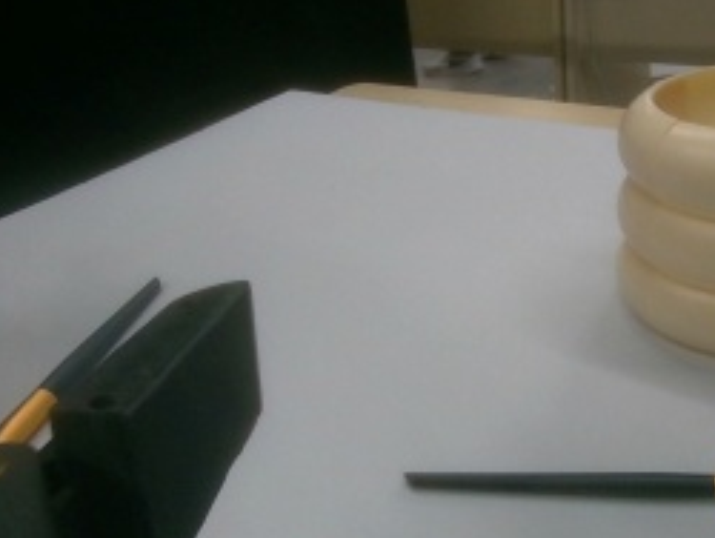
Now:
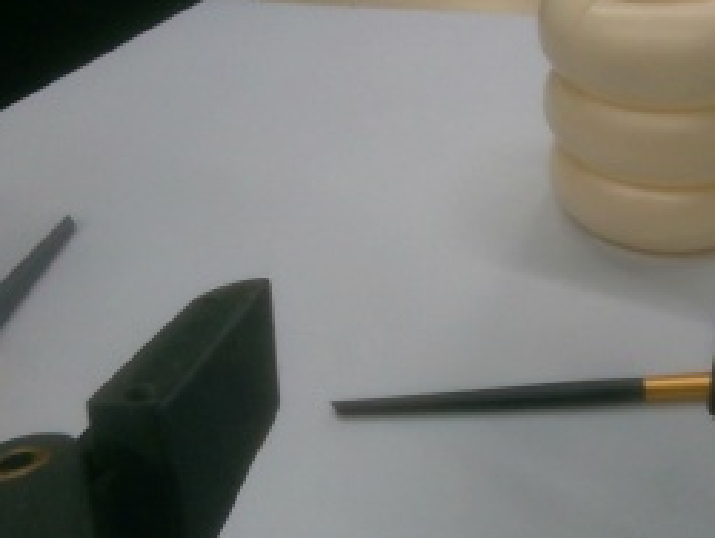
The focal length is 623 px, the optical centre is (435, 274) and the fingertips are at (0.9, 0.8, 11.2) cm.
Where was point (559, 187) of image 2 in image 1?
[626, 287]
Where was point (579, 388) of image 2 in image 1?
[648, 480]
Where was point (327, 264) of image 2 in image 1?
[398, 342]
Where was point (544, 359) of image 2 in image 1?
[612, 449]
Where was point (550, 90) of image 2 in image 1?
[624, 197]
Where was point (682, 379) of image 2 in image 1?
out of view
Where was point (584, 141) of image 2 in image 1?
[656, 246]
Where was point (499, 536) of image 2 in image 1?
out of view
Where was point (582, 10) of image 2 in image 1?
[664, 129]
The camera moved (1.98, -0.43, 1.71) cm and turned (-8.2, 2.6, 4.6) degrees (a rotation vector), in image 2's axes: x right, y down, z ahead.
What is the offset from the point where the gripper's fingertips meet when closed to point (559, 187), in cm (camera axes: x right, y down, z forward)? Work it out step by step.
Match in image 1: (626, 287)
Lens distortion: small
Without the rotation = (626, 287) rotated by (8.2, -2.6, -4.6) degrees = (594, 184)
Disparity in x = 594 - 559 = 35 px
Pixels from centre = 594 - 435 = 159 px
Depth = (focal length * move right - pixels from centre * move ahead) / disparity = (623 * 1.98 - 159 * 1.71) / 35 = (1233.54 - 271.89) / 35 = 961.65 / 35 = 27.5 cm
Right of the camera = (x - centre x) * depth / focal length = (559 - 435) * 27.5 / 623 = 5.5 cm
Down from the camera = (y - centre y) * depth / focal length = (187 - 274) * 27.5 / 623 = -3.8 cm
Offset = (right, down, depth) - fingertips = (5.5, -3.8, 27.5) - (0.9, 0.8, 11.2) = (4.6, -4.6, 16.3) cm
Between the fingers? no
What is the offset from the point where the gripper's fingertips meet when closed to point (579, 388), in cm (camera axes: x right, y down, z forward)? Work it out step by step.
Match in image 1: (648, 480)
Lens distortion: small
Without the rotation = (648, 480) rotated by (8.2, -2.6, -4.6) degrees = (622, 367)
Disparity in x = 622 - 579 = 43 px
Pixels from centre = 622 - 435 = 187 px
Depth = (focal length * move right - pixels from centre * move ahead) / disparity = (623 * 1.98 - 187 * 1.71) / 43 = (1233.54 - 319.77) / 43 = 913.77 / 43 = 21.3 cm
Right of the camera = (x - centre x) * depth / focal length = (579 - 435) * 21.3 / 623 = 4.9 cm
Down from the camera = (y - centre y) * depth / focal length = (388 - 274) * 21.3 / 623 = 3.9 cm
Offset = (right, down, depth) - fingertips = (4.9, 3.9, 21.3) - (0.9, 0.8, 11.2) = (4.0, 3.1, 10.1) cm
Between the fingers? no
